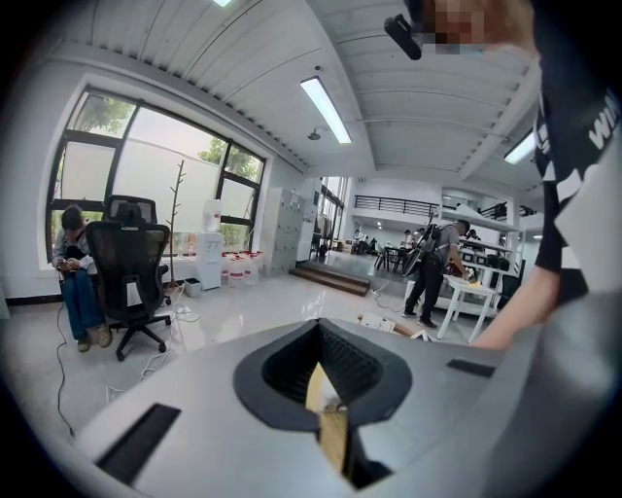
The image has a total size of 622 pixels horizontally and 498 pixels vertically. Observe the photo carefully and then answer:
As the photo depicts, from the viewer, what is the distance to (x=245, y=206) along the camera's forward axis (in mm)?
2998

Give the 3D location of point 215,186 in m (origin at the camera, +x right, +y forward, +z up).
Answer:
(-1.807, 2.275, 1.137)

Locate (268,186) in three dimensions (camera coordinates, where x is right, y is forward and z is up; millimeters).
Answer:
(-1000, 3021, 1370)

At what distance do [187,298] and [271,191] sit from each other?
2436 millimetres

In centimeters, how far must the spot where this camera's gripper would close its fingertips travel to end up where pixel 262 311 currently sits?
191.1

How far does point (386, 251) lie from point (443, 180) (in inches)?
99.06

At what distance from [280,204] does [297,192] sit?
1305 mm

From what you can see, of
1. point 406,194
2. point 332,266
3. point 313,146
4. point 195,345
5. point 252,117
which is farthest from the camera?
point 406,194

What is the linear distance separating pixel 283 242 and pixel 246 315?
181.7 cm

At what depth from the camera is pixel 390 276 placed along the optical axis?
3438mm

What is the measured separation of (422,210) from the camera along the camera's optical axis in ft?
14.442

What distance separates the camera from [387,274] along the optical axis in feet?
11.829

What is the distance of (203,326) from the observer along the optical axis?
1183mm

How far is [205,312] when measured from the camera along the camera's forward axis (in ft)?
4.587

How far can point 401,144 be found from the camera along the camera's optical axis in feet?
6.925

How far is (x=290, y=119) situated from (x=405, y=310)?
147.46 inches

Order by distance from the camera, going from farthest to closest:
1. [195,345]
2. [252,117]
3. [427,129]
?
[252,117], [427,129], [195,345]

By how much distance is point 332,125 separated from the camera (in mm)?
1660

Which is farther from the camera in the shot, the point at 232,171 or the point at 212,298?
the point at 232,171

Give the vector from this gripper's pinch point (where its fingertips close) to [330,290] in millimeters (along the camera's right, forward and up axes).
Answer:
(328, 2744, -788)

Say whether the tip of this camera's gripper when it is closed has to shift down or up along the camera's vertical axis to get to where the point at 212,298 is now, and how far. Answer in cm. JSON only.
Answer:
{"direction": "down", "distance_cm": 63.7}

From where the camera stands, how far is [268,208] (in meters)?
2.924

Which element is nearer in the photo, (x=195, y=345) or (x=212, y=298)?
(x=195, y=345)

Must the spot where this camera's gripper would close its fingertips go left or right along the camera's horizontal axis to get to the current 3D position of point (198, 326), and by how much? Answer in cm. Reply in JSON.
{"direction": "left", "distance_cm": 117.7}

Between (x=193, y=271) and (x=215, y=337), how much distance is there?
1.303 meters

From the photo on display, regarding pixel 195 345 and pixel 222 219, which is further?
pixel 222 219

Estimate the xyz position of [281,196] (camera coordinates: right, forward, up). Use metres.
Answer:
(-0.651, 2.795, 1.023)
